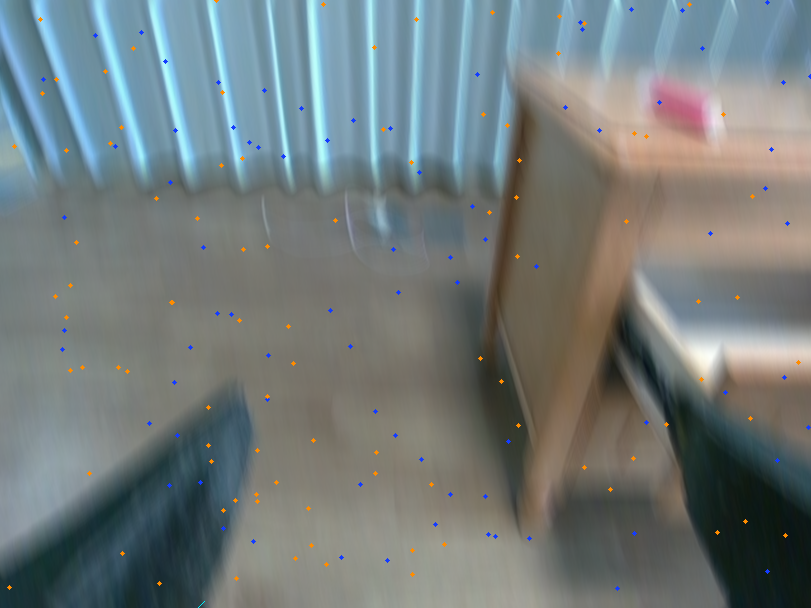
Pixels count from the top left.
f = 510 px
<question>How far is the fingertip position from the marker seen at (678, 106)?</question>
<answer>0.436m</answer>
